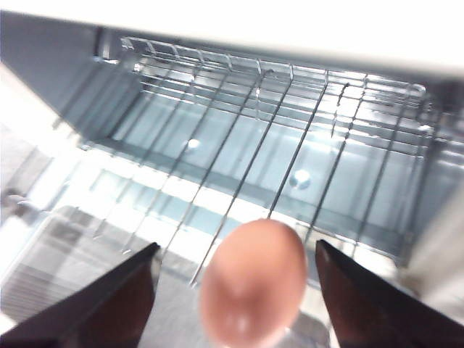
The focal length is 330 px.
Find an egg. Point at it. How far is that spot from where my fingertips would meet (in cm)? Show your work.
Where the fingertips would meet: pixel (240, 251), depth: about 12.3 cm
Egg: pixel (254, 282), depth: about 13.3 cm
Ahead = object depth - fingertip depth = 13.3 - 12.3 = 1.0 cm
Right of the fingertips: about 0.6 cm
Down from the fingertips: about 1.5 cm
Distance = sqrt(ahead^2 + right^2 + down^2) = sqrt(1.0^2 + 0.6^2 + 1.5^2) = 1.9 cm
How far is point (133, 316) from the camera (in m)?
0.098
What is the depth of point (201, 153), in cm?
30.6
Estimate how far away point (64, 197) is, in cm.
32.2
